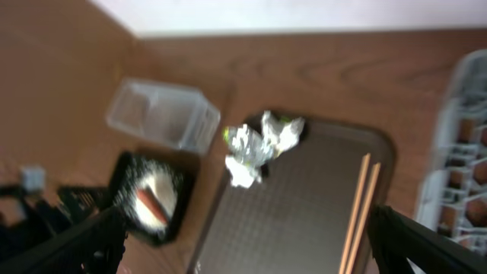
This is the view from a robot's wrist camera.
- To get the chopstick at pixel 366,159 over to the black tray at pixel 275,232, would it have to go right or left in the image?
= left
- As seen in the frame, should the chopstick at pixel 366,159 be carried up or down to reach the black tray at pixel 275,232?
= down
